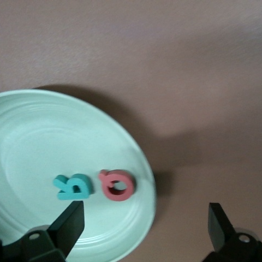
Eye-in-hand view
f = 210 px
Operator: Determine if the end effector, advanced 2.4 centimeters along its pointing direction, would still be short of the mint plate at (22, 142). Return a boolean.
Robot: true
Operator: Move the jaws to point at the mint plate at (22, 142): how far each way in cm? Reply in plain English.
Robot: 12.6 centimeters to the left and 5.0 centimeters up.
